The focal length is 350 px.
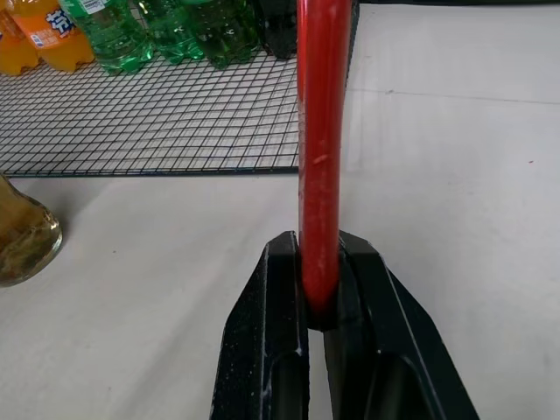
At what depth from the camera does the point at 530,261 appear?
0.499 feet

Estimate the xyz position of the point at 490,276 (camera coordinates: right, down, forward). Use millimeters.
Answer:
(95, 29, 151)

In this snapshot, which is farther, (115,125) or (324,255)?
(115,125)

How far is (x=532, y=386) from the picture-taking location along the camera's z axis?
0.121 metres

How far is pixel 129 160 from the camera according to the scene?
27.0cm

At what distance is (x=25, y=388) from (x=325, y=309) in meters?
0.167

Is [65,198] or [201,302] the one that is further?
[65,198]

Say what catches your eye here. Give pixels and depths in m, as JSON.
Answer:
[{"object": "opener", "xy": [320, 131], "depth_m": 0.061}]

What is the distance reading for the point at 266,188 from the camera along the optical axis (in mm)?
216

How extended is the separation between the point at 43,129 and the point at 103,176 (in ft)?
0.435

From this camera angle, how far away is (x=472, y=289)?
14.9cm

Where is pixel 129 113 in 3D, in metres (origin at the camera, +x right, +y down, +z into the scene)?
(-0.138, -0.091, 0.324)

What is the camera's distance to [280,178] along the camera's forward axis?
21.9 cm

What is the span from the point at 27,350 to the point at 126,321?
53 mm

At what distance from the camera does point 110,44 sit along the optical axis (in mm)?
348

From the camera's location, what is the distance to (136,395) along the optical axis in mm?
146

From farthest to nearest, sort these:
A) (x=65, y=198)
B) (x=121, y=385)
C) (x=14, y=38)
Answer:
(x=14, y=38), (x=65, y=198), (x=121, y=385)

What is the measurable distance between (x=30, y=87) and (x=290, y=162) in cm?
37.8
